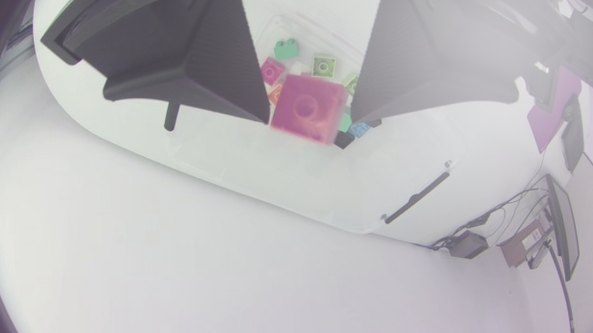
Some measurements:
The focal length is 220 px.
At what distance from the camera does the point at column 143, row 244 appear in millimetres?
322 millimeters or so.
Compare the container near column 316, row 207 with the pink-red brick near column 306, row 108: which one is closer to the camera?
The pink-red brick is nearer.
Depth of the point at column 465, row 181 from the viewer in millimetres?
Estimated at 462 millimeters.
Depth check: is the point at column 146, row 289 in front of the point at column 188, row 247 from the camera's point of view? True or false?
true
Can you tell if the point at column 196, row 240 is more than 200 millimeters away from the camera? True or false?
true
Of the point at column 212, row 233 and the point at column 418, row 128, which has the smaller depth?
Pretty sure it's the point at column 418, row 128.
